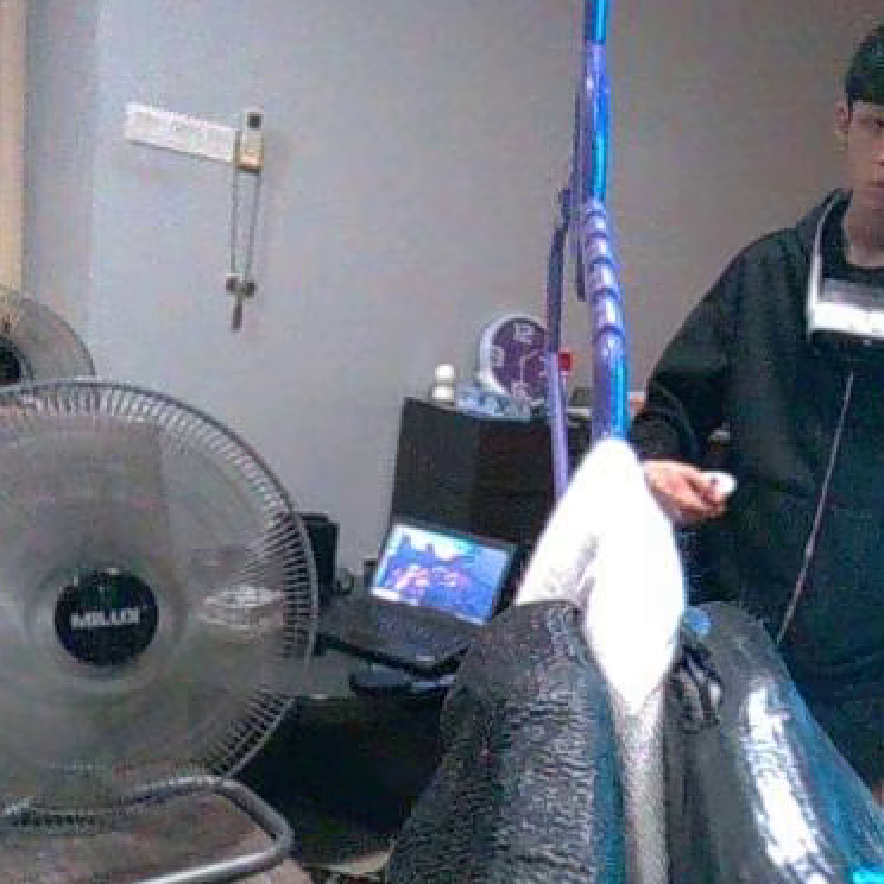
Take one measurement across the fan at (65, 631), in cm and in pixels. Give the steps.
True size: about 46.4 cm
Edge pixels: (65, 381), (65, 821)
Apparent size = 821 - 381 = 440 px
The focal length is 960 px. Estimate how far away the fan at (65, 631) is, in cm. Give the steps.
Depth = focal length * true size / apparent size = 960 * 46.4 / 440 = 101.2 cm
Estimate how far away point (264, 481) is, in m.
1.07
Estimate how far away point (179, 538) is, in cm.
101.5
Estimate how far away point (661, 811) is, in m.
0.07
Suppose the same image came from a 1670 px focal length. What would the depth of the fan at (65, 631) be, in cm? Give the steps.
Depth = focal length * true size / apparent size = 1670 * 46.4 / 440 = 176.1 cm
